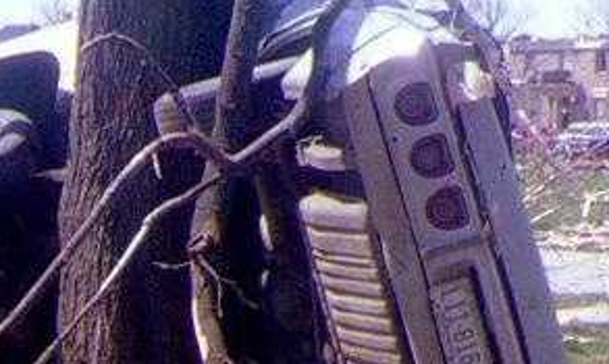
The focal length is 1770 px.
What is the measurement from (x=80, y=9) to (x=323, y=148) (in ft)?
6.28

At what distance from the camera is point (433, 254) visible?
512 cm

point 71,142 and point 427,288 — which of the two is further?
point 71,142

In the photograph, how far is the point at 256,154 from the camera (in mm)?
5615

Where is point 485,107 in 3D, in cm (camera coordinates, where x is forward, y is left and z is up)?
(523, -54, 22)

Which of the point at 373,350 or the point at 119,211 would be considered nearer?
the point at 373,350

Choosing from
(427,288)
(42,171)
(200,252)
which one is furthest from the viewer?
(42,171)

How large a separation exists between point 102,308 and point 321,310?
129 cm

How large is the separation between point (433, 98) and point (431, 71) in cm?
8

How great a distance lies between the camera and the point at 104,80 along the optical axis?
681 centimetres

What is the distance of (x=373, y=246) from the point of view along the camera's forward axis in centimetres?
521

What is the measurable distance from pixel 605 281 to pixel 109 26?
13.9 m

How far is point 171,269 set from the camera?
6616mm

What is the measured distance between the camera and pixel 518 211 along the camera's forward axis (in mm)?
5236

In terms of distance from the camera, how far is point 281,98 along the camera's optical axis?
611 centimetres

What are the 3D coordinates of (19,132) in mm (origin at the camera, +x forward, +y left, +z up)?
(7211, 1145, 200)

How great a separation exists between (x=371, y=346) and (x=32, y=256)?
250cm

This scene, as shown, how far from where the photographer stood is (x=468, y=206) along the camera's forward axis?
5.15 m

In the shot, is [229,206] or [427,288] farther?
[229,206]

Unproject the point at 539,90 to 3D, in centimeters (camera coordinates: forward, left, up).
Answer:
(2128, -284, 111)

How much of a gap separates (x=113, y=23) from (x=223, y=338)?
56.3 inches

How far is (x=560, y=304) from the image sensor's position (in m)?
17.2

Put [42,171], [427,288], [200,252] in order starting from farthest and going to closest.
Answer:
[42,171], [200,252], [427,288]
